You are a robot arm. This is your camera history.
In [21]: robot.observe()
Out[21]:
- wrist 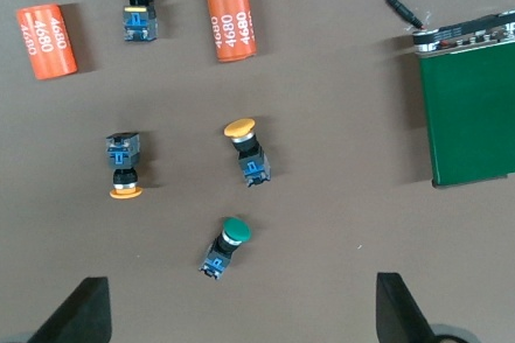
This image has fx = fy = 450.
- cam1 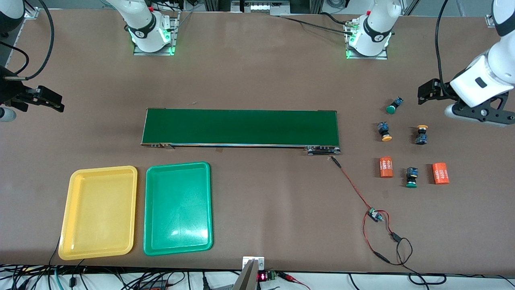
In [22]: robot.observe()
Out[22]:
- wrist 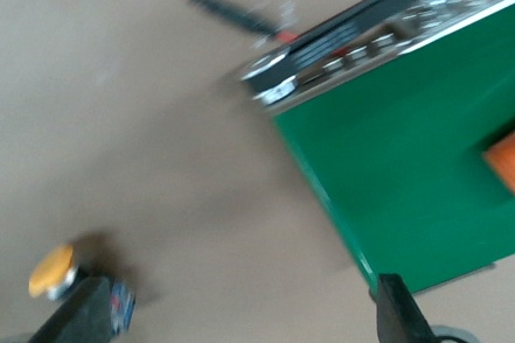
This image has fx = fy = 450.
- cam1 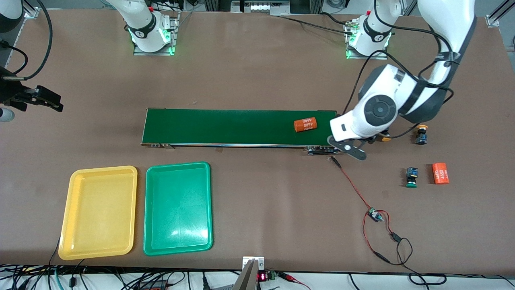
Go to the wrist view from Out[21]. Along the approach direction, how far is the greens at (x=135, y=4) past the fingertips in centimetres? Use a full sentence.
Along where the gripper points, the separation between its tips and the greens at (x=135, y=4) is 35.7 cm.

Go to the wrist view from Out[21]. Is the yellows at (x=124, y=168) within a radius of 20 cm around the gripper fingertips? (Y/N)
N

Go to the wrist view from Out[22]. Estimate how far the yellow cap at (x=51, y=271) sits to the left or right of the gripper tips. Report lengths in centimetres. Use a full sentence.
The lateral shift required before the jaws line up with the yellow cap at (x=51, y=271) is 15.4 cm to the left.

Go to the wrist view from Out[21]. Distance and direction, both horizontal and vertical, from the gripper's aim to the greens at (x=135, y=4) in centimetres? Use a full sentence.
The in-plane displacement between the gripper axis and the greens at (x=135, y=4) amounts to 14.6 cm to the left and 15.6 cm up.

